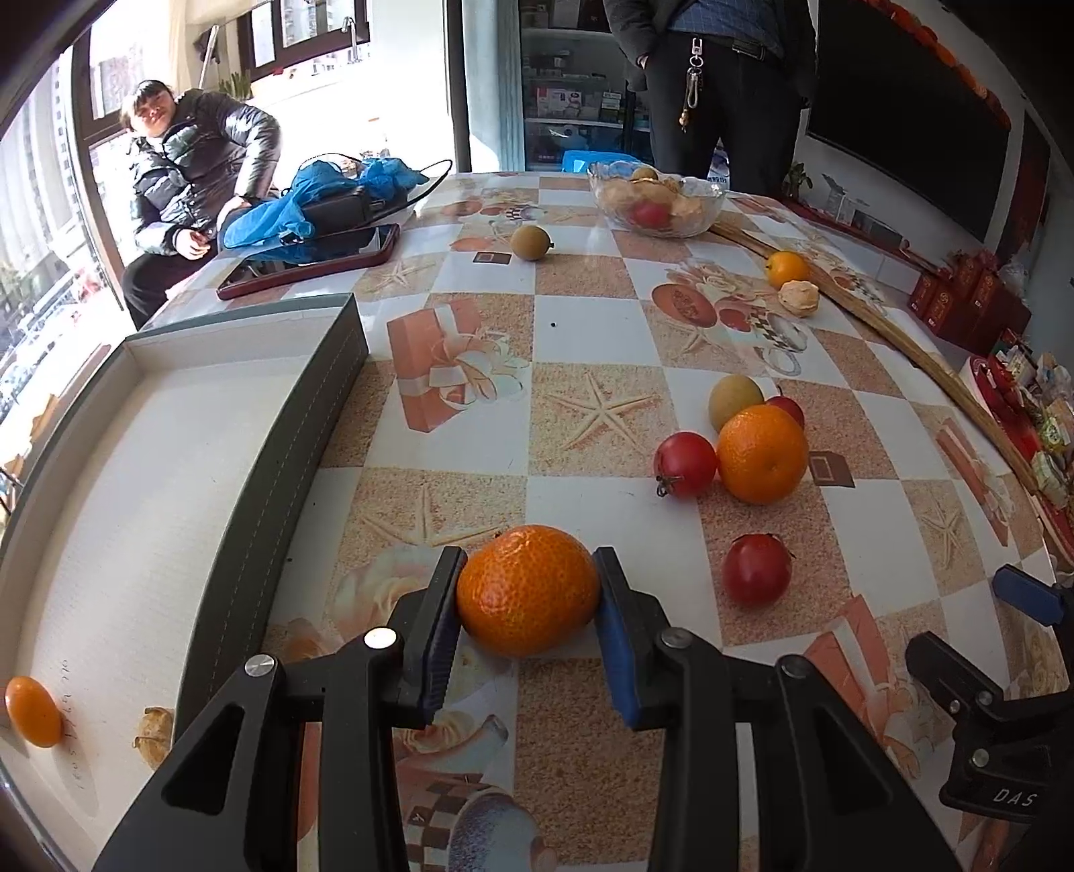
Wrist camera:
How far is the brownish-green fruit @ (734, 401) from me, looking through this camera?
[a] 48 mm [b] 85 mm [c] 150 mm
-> [c] 150 mm
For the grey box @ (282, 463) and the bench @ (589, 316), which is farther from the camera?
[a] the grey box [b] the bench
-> [b] the bench
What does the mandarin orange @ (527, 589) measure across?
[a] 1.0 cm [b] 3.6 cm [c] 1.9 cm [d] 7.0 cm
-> [b] 3.6 cm
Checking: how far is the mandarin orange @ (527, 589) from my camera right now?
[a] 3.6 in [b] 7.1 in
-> [a] 3.6 in
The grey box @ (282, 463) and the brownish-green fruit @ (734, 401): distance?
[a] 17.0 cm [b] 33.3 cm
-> [a] 17.0 cm
